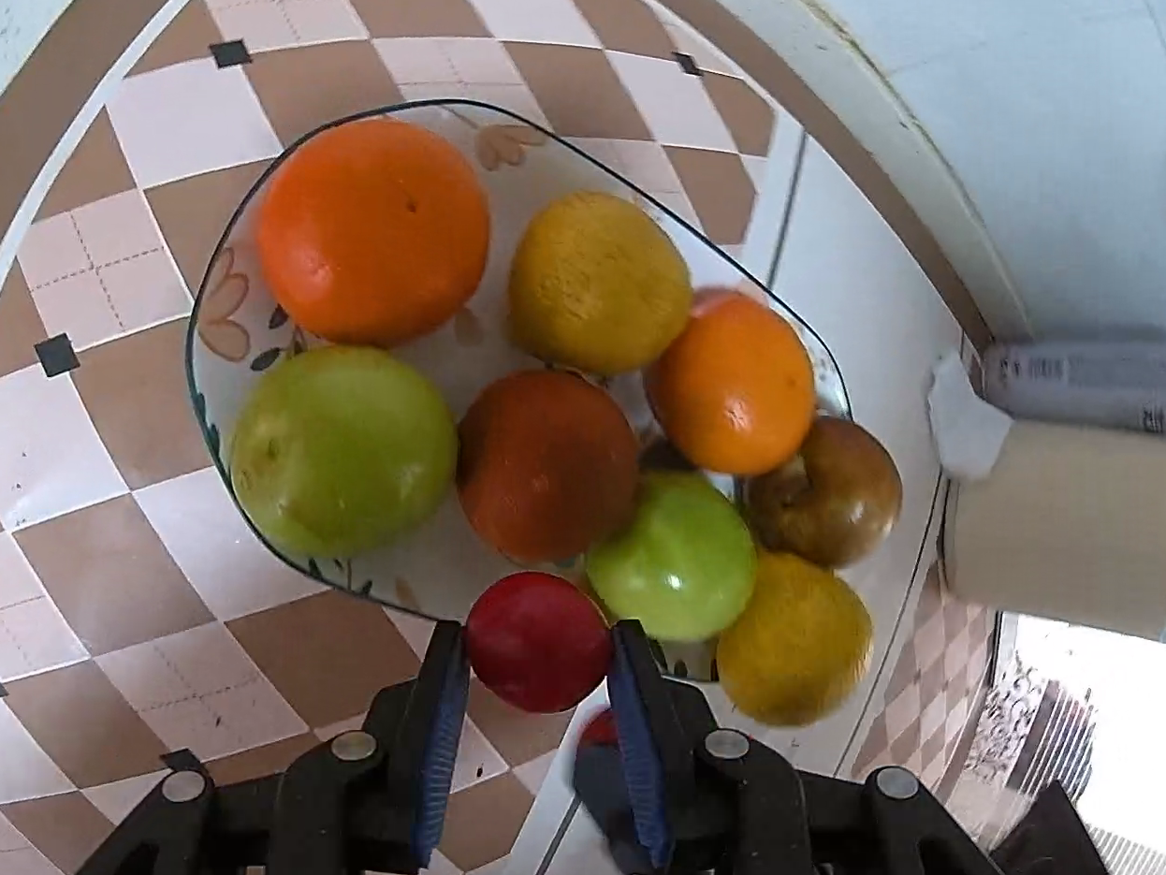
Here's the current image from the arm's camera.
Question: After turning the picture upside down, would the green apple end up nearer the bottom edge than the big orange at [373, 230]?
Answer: no

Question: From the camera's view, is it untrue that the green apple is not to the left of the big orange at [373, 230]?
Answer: no

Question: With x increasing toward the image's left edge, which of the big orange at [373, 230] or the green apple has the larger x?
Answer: the big orange

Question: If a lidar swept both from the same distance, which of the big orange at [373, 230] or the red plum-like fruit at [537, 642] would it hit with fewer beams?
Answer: the red plum-like fruit

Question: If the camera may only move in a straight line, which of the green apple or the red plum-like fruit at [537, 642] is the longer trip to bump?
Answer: the green apple

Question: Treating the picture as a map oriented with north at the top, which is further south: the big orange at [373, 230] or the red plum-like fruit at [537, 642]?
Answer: the red plum-like fruit

